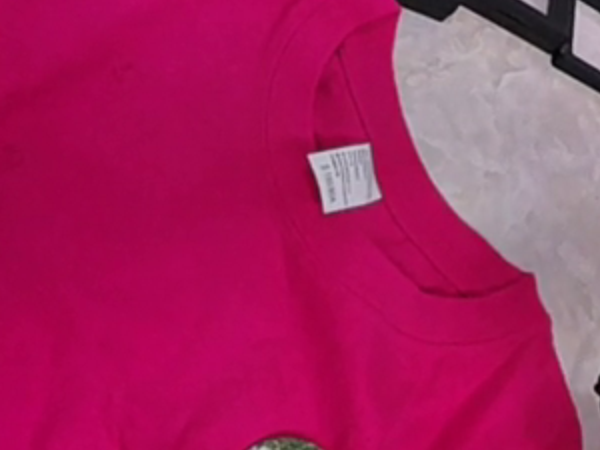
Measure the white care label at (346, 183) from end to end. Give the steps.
True span ≈ 2.3 cm
Opposite edges: (339, 149), (351, 206)
Apparent span = √((351 - 339)² + (206 - 149)²) = 58 px
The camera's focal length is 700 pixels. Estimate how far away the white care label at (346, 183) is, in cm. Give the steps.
Depth = focal length × true span / apparent span = 700 × 2.3 / 58 = 27.8 cm
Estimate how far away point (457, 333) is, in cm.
29.9
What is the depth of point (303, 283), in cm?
27.5
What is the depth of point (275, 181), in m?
0.281
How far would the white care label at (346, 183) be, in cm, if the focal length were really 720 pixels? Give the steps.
Depth = focal length × true span / apparent span = 720 × 2.3 / 58 = 28.6 cm
